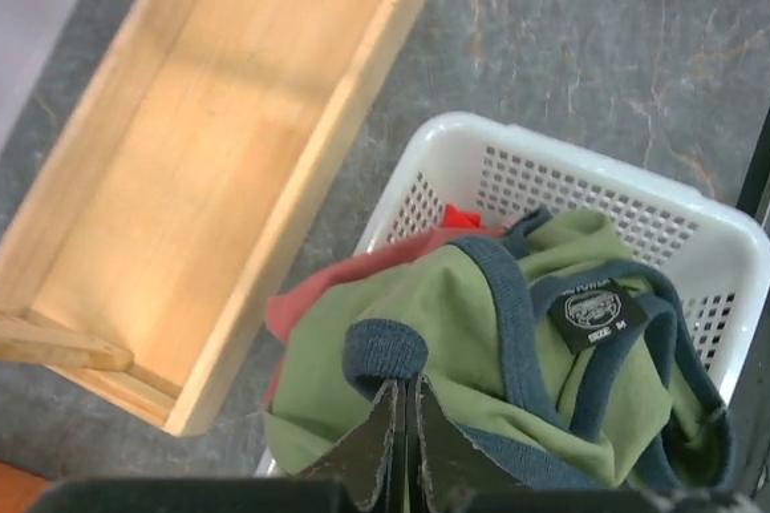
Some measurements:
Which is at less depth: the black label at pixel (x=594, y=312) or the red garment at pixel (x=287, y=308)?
It's the black label.
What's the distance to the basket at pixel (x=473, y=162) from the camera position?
Roughly 41 cm.
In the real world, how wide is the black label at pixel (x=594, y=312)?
It's about 4 cm across.
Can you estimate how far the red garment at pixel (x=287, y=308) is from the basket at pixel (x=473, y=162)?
The distance is about 19 cm.
